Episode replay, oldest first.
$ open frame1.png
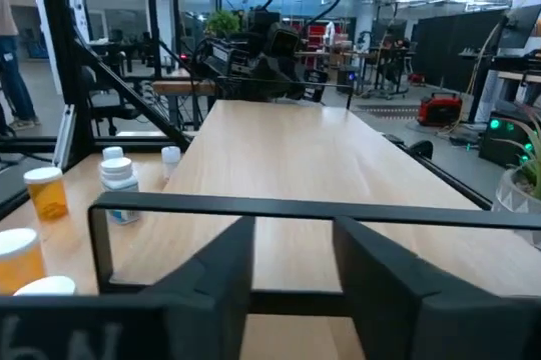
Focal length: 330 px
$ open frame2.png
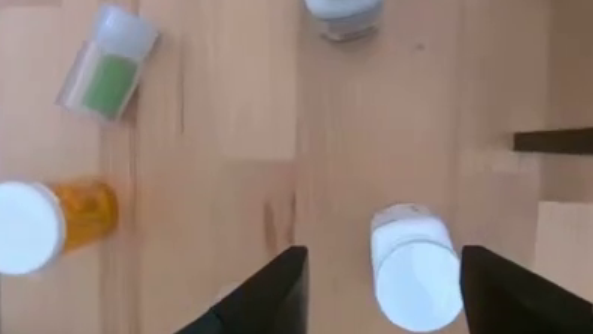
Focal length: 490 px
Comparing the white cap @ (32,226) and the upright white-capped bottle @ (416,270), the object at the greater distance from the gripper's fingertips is the white cap.
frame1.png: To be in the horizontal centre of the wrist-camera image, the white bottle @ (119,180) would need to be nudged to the right.
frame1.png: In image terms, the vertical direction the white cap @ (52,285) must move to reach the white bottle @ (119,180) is up.
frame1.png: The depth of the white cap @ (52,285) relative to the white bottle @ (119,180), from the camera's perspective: closer.
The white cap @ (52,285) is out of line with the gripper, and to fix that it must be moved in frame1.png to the right.
